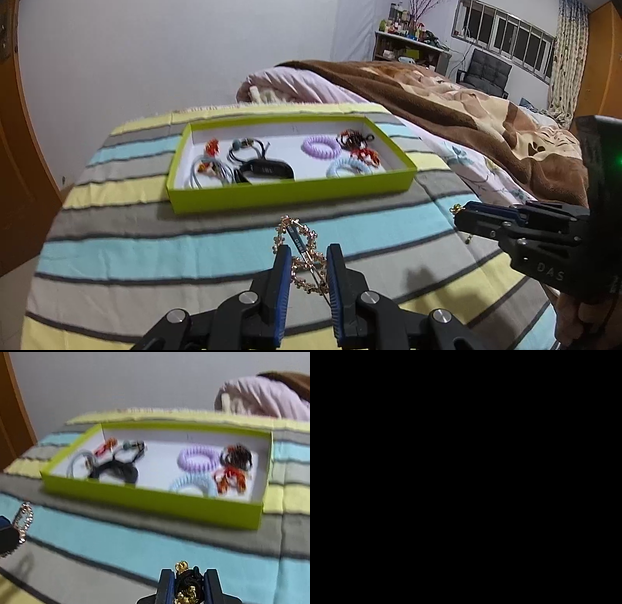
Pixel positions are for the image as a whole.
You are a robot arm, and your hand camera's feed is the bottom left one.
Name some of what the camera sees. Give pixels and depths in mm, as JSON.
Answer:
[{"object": "tray", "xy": [148, 497], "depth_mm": 234}]

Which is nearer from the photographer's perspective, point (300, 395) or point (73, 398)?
point (300, 395)

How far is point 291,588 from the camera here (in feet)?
0.482

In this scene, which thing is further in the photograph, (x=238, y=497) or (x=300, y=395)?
(x=300, y=395)

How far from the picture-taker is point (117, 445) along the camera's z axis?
0.389 metres

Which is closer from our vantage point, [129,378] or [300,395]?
[300,395]

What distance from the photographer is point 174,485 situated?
0.897 feet

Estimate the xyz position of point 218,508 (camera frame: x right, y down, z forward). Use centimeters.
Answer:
(5.4, 2.6, 20.5)

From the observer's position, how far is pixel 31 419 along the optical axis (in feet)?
4.338

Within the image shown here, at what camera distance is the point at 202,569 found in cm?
18.2

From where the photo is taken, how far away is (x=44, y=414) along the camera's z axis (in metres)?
1.319

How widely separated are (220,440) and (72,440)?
0.286m

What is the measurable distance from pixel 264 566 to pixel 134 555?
11.2 cm

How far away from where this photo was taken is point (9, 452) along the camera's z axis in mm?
1068

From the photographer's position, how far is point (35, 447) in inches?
18.89

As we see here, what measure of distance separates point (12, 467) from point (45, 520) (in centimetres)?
22.7

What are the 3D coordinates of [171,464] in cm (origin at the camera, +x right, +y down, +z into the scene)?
(2.1, -1.8, 31.5)

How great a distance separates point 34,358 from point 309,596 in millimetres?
1471
